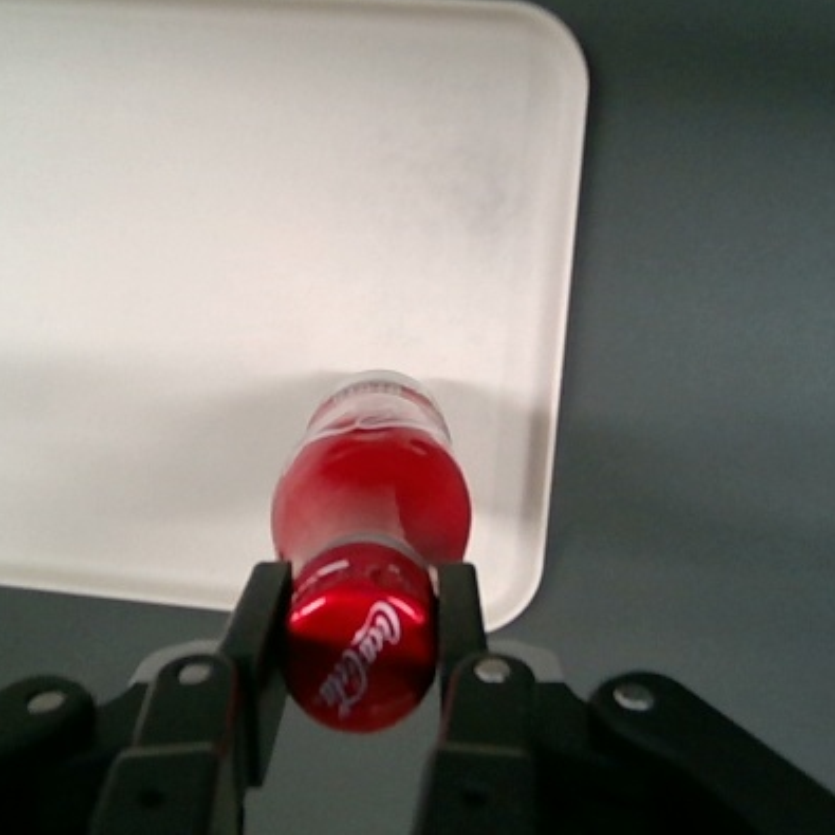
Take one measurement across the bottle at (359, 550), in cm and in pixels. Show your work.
Physical span ≈ 4.2 cm
Edge pixels: (277, 550), (464, 550)
Apparent span = 464 - 277 = 187 px
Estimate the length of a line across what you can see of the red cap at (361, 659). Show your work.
Physical span ≈ 2.9 cm
Edge pixels: (361, 542), (361, 730)
Apparent span = 730 - 542 = 188 px
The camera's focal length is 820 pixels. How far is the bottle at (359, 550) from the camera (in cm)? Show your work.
Distance from the camera = focal length * physical span / apparent span = 820 * 4.2 / 187 = 18.4 cm
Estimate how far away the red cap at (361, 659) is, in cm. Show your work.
Distance from the camera = focal length * physical span / apparent span = 820 * 2.9 / 188 = 12.6 cm
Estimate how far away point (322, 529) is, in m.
0.16
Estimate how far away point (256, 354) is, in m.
0.35
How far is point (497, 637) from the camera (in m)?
0.36
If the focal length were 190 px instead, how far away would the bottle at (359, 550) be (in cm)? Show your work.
Distance from the camera = focal length * physical span / apparent span = 190 * 4.2 / 187 = 4.3 cm
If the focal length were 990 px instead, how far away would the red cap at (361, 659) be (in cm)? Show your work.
Distance from the camera = focal length * physical span / apparent span = 990 * 2.9 / 188 = 15.3 cm
